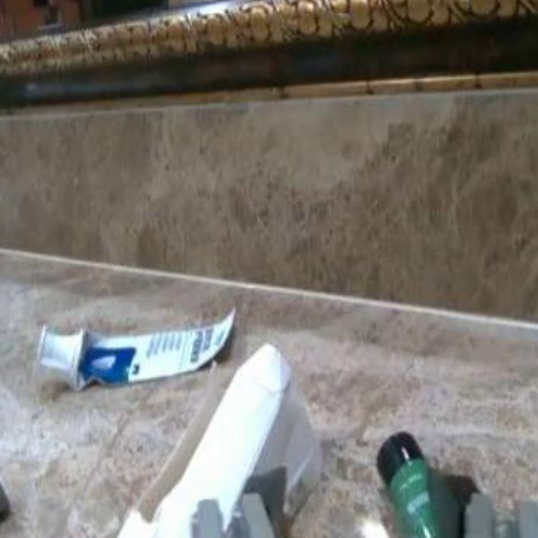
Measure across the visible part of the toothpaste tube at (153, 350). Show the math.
Real size ≈ 13.3 cm
Edge pixels: (39, 360), (224, 345)
Apparent size = sqrt((224 - 39)^2 + (360 - 345)^2) = 186 px
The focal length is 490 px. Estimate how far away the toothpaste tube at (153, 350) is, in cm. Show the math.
Depth = focal length * real size / apparent size = 490 * 13.3 / 186 = 35.0 cm
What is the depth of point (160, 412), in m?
0.335
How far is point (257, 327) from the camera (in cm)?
39.9
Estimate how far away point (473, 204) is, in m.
0.336
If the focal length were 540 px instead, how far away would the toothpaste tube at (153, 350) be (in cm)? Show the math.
Depth = focal length * real size / apparent size = 540 * 13.3 / 186 = 38.6 cm
